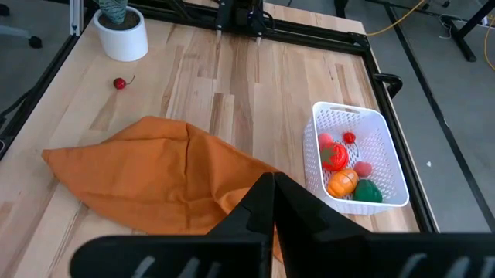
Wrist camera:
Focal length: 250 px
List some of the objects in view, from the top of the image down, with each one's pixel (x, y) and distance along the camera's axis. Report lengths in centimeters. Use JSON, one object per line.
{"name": "white plant pot", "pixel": [131, 45], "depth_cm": 51.9}
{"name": "red cherry", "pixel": [119, 83], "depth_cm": 49.6}
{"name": "white plastic basket", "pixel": [365, 133], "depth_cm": 51.3}
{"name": "red cherry", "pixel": [349, 137], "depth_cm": 52.5}
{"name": "red tomato", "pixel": [334, 156], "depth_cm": 45.8}
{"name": "orange cloth", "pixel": [155, 175], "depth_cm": 40.4}
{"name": "orange pumpkin", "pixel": [342, 183], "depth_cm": 44.4}
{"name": "green bell pepper", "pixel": [365, 191], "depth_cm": 44.2}

